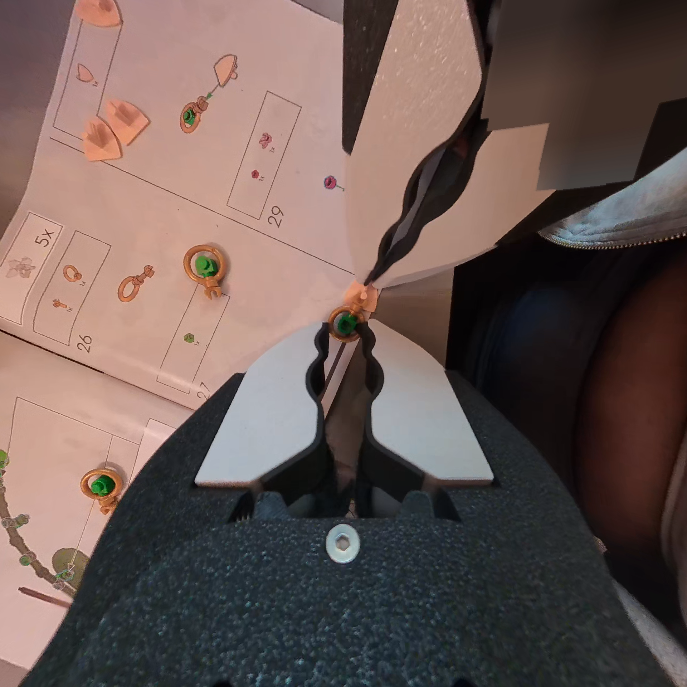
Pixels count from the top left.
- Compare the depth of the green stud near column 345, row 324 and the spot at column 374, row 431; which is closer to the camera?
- the spot at column 374, row 431
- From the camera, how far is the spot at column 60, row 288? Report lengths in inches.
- 5.7 in
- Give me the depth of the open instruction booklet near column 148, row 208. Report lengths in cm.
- 14.2 cm
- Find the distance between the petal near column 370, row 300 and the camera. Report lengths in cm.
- 14.6 cm
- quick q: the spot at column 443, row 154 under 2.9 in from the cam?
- nope
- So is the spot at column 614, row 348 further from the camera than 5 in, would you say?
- yep
